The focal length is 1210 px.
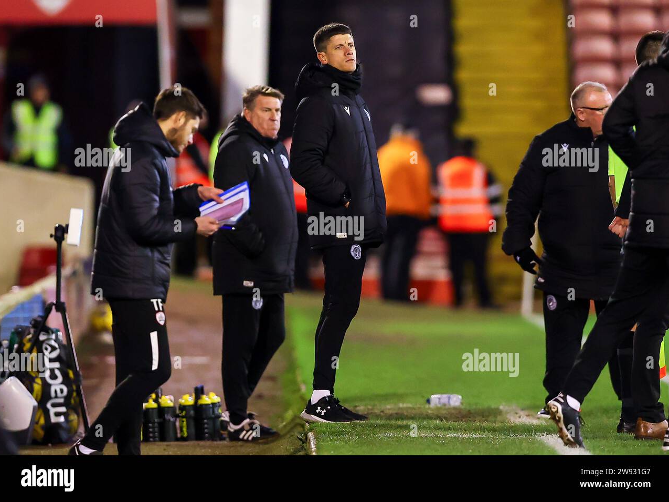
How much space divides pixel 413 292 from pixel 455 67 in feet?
11.8

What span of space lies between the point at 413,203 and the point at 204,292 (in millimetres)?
2825

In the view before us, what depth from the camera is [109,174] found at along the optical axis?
5.81 meters

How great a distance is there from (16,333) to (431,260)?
953cm

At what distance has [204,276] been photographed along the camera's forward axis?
54.6 feet

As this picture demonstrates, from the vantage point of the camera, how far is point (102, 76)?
63.3 feet

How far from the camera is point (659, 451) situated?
5.71 metres

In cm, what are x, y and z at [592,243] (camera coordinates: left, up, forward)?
(-149, 4, 697)

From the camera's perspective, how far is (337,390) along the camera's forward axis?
829 cm

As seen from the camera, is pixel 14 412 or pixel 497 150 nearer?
pixel 14 412

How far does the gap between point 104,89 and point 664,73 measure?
1467 cm

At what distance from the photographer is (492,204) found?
49.1ft

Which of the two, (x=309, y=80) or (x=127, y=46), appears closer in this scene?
(x=309, y=80)

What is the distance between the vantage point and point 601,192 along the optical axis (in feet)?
22.8

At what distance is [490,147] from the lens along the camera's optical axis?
54.2 feet

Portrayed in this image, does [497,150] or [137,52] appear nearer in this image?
[497,150]

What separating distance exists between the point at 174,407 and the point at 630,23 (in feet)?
37.8

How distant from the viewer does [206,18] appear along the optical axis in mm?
26112

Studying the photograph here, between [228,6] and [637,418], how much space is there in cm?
1295

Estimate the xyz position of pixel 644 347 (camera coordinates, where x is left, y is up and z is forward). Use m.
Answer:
(-1.65, -0.51, 6.41)

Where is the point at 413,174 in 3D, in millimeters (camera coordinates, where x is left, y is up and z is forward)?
(-978, 949, 14882)
